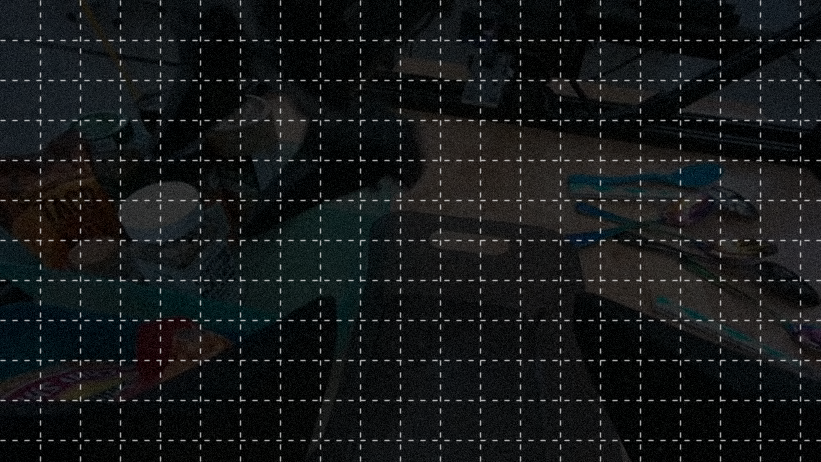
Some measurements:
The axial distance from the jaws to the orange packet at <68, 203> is 18.0 cm.
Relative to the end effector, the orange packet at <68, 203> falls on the left.
